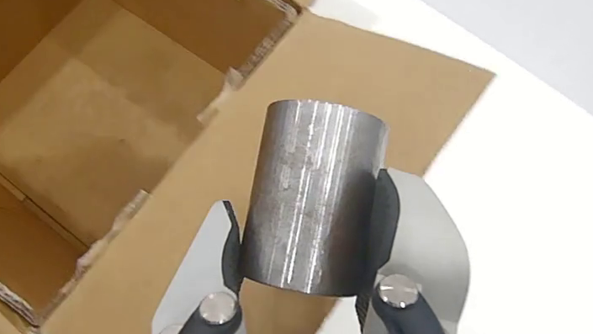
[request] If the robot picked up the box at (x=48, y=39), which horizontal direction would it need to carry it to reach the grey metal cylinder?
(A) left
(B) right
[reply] (B) right
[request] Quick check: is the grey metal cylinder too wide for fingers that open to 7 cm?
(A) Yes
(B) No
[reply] (B) No
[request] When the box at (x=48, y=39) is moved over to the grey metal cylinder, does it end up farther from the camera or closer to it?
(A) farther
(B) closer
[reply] (B) closer
